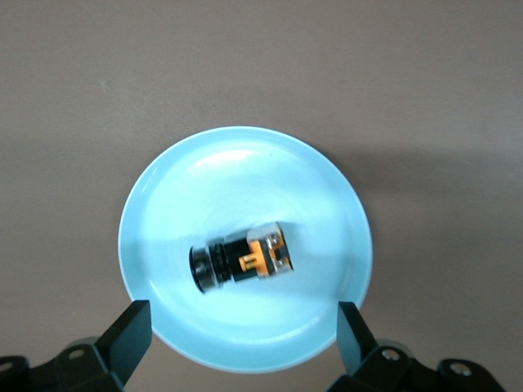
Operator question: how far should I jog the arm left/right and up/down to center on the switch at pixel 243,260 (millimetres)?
I'd say 4 mm to the left and 18 mm up.
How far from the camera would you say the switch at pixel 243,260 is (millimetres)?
Estimated at 210 mm.
